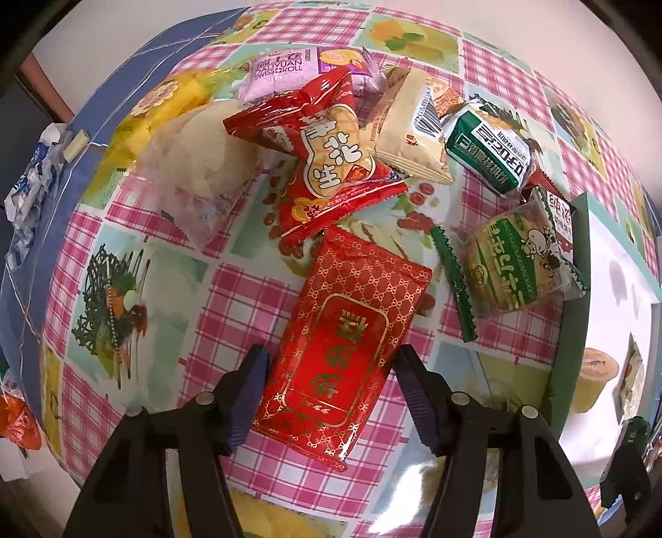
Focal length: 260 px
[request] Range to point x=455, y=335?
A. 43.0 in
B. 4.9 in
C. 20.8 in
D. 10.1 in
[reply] B
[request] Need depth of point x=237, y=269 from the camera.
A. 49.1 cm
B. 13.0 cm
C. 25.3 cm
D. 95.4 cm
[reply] B
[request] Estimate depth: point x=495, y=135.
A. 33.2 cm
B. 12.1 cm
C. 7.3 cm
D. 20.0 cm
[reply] B
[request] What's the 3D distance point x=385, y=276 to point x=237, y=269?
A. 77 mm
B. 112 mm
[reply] A
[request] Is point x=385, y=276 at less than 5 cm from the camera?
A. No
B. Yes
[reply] A
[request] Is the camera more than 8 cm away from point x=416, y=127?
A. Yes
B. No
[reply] A
